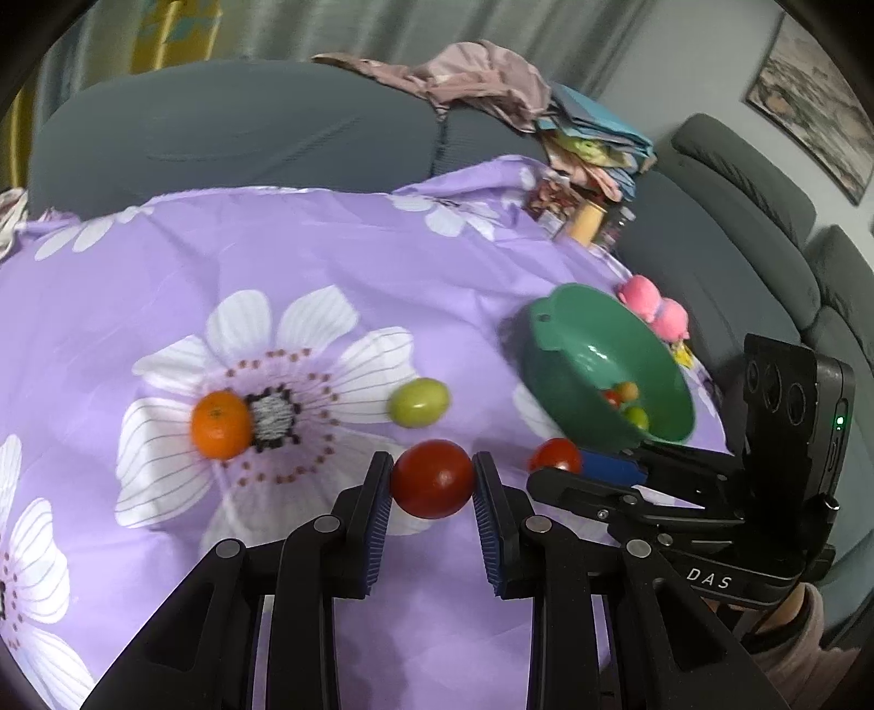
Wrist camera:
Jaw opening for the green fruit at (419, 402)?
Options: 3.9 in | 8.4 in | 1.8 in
1.8 in
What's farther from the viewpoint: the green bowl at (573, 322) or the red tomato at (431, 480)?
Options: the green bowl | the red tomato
the green bowl
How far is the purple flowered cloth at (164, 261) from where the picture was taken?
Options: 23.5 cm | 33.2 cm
23.5 cm
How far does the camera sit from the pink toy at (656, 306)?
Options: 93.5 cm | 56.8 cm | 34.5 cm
56.8 cm
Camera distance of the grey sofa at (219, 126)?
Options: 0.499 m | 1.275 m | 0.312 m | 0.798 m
0.312 m
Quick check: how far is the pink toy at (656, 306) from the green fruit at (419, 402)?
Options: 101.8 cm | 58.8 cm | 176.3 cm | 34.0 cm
58.8 cm
